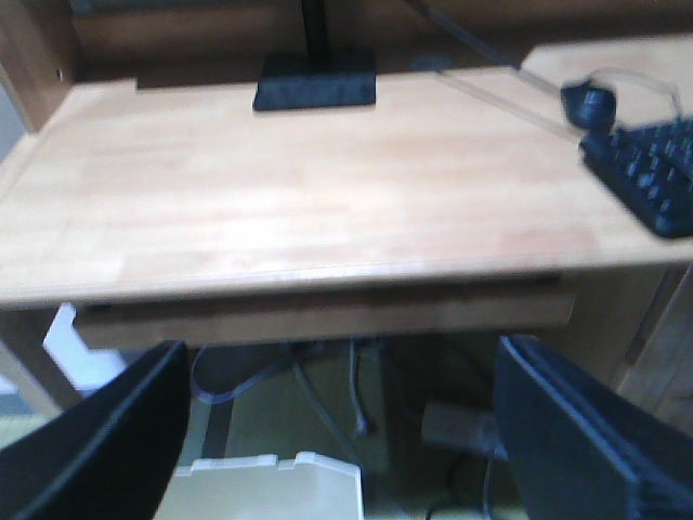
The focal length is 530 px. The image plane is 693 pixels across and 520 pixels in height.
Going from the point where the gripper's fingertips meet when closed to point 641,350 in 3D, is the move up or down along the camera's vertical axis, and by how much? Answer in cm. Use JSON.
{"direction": "down", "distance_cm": 9.9}

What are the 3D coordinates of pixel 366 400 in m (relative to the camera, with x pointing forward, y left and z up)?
(1.266, -0.048, -0.372)

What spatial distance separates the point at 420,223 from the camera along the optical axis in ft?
1.852

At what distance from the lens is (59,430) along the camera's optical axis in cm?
7.9

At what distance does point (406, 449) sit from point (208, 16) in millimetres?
942

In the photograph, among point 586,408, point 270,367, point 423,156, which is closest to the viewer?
point 586,408

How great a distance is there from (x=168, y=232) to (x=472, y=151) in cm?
36.8

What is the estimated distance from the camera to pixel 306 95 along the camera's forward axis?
0.771 metres

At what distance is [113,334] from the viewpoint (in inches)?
23.29

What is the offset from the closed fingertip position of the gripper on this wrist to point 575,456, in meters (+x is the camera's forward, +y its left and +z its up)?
(-0.036, -0.036, -0.004)

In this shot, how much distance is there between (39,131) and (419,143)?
20.83 inches

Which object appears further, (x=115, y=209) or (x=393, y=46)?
(x=393, y=46)

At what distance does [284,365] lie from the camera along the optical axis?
1.353m

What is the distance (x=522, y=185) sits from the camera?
59.7 centimetres

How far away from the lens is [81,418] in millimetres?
83

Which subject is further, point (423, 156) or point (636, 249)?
point (423, 156)

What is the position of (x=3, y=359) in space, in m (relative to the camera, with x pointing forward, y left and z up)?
(0.636, 0.405, -0.137)

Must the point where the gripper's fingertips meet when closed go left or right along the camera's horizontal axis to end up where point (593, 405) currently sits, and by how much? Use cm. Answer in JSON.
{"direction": "right", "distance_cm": 4.0}

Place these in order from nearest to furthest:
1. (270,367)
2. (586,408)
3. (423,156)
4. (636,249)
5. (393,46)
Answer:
(586,408)
(636,249)
(423,156)
(393,46)
(270,367)

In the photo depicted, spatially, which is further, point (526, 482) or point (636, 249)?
point (636, 249)

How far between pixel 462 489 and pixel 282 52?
0.923 m

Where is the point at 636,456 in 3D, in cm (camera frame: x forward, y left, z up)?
(7.3, -3.9, -2.9)

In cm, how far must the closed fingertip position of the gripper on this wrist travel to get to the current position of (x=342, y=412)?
118.7

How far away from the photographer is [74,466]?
69 mm

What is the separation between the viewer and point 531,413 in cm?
10.1

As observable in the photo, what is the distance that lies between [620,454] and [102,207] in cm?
63.5

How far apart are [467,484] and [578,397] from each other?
1152 mm
